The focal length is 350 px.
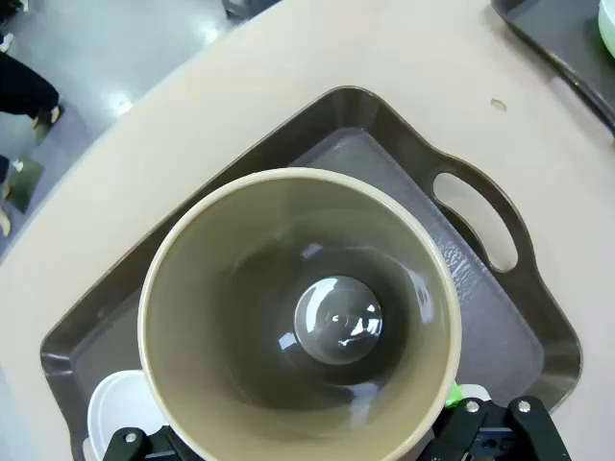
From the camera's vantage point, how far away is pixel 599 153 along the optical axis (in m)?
0.249

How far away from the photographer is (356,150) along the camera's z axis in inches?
10.39

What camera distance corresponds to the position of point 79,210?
0.280 metres

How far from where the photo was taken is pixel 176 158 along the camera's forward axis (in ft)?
0.917

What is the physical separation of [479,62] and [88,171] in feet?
1.283

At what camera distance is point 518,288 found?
22.6 cm

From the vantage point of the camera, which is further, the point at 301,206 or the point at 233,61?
the point at 233,61

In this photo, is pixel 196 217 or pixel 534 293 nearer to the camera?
pixel 196 217

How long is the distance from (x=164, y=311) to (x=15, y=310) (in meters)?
0.306

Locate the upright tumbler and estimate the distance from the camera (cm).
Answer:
[297, 317], 20.3 cm

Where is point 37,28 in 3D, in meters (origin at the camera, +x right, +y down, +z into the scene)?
(-1.819, -1.444, 1.570)

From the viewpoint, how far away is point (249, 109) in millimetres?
283

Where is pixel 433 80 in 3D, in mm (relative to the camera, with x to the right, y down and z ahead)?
(118, -142, 276)

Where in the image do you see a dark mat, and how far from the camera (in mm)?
(384,162), 259 mm

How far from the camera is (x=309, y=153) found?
268 millimetres

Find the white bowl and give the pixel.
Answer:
(115,408)

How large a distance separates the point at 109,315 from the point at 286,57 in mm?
276

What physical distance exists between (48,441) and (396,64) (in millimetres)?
495

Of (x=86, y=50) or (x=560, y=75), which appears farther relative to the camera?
(x=86, y=50)

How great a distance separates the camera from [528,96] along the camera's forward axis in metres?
0.267
